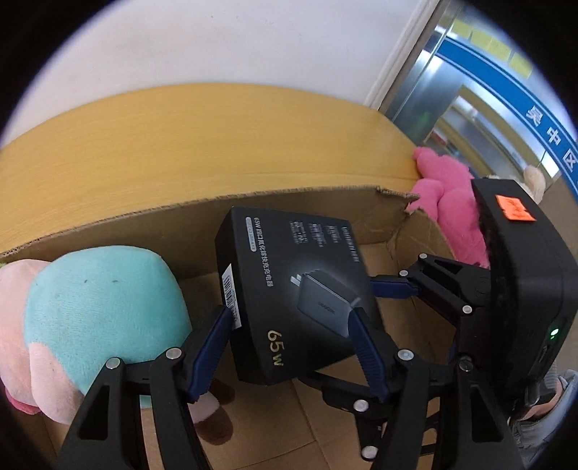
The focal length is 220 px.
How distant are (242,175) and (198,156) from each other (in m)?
0.07

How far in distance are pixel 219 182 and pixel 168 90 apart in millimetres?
365

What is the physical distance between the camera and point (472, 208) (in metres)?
0.25

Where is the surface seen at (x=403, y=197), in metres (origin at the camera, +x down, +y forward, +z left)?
(-0.055, 0.207, -0.118)

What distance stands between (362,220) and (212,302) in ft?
0.53

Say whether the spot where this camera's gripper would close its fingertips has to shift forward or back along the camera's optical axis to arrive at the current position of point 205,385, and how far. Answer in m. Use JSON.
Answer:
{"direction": "back", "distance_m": 0.059}

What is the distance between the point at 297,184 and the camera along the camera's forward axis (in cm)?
28.7

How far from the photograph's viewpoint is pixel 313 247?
14.1cm

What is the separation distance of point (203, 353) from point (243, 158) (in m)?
0.27

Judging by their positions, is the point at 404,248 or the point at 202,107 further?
the point at 202,107

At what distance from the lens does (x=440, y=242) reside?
20.6cm

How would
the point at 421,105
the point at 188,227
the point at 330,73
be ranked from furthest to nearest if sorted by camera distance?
1. the point at 421,105
2. the point at 330,73
3. the point at 188,227

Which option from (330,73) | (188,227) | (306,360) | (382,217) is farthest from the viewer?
(330,73)

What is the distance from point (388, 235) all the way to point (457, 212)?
14.1 cm

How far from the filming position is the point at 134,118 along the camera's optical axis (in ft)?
0.92

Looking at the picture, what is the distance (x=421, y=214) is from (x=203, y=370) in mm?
254

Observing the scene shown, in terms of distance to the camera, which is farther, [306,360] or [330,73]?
[330,73]

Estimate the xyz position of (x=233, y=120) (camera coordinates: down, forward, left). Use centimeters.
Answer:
(-22.7, 33.5, 10.0)

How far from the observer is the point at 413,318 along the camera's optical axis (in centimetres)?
22.4

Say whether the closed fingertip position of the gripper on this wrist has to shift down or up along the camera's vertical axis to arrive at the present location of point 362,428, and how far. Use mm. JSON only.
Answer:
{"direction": "down", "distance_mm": 55}

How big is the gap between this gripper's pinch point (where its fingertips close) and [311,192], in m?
0.09

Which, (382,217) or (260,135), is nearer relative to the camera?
(382,217)

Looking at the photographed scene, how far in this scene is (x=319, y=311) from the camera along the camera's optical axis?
0.398 ft

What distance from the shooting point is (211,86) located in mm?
408

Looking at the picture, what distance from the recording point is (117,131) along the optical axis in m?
0.25

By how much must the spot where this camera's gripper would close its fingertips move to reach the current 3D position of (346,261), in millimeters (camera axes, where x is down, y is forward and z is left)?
(-27, 20, -39)

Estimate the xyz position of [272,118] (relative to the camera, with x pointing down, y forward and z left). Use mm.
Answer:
(-253, 374, 34)
